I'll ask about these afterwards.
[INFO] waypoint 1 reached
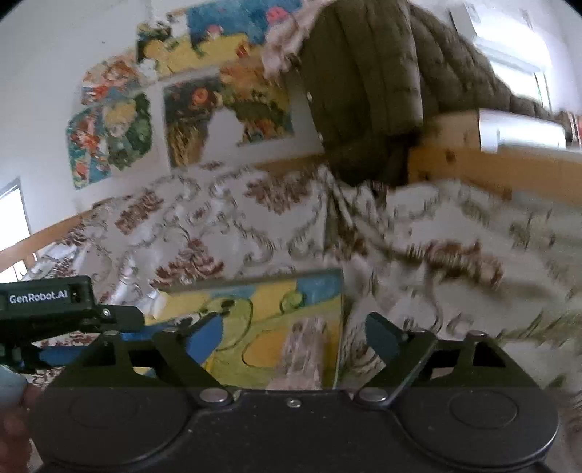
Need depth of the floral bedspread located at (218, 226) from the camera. 23.9 inches
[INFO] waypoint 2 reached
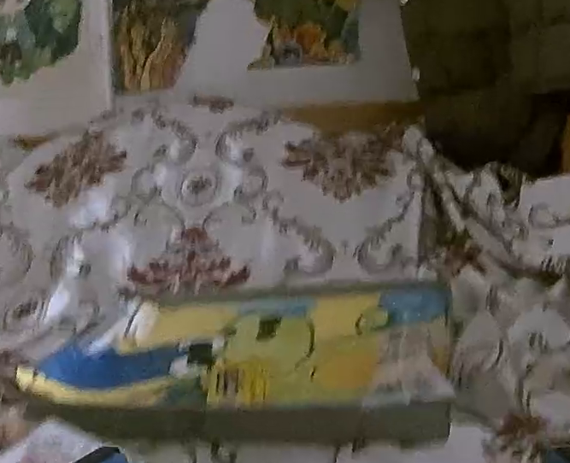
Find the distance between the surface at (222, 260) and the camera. 31.5 inches
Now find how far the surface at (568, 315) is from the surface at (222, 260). 17.2 inches
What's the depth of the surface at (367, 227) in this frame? 32.6 inches
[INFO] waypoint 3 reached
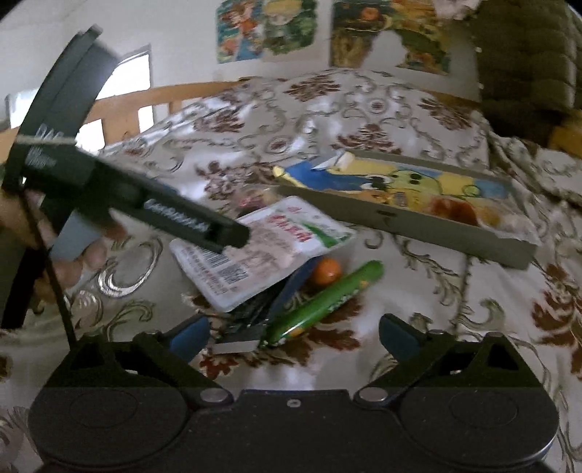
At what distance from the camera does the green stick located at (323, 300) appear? 8.3 inches
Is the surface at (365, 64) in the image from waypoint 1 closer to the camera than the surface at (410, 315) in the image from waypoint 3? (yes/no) no
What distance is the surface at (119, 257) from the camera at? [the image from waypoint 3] 8.3 inches
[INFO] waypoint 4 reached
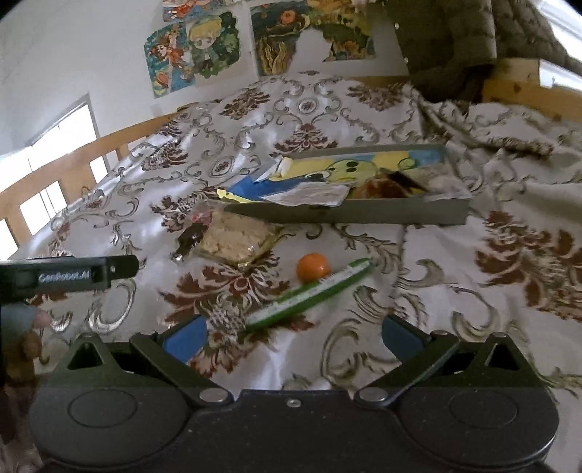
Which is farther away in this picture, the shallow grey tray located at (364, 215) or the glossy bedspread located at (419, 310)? the shallow grey tray
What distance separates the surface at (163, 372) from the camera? 2.4 inches
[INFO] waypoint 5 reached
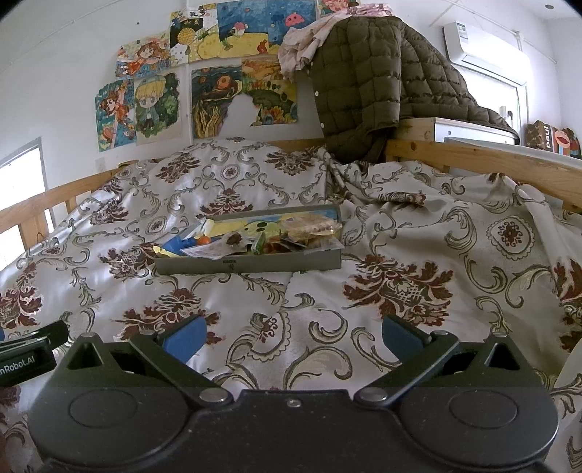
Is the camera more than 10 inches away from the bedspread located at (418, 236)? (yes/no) yes
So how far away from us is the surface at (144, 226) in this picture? 26.3 inches
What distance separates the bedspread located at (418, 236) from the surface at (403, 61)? 30.8 inches
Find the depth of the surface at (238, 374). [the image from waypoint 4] 7.1 inches
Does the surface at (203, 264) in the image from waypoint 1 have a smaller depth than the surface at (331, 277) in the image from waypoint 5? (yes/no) no
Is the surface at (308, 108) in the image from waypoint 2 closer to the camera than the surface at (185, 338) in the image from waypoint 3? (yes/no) no
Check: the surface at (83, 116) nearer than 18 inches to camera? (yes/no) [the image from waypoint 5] no
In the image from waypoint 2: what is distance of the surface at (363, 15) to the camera 52.0 inches
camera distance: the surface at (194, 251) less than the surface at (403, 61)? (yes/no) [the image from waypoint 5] yes
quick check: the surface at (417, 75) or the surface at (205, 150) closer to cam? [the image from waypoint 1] the surface at (417, 75)
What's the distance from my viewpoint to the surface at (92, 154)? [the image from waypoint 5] 44.1 inches
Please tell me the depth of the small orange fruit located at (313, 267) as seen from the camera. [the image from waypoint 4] 10.6 inches
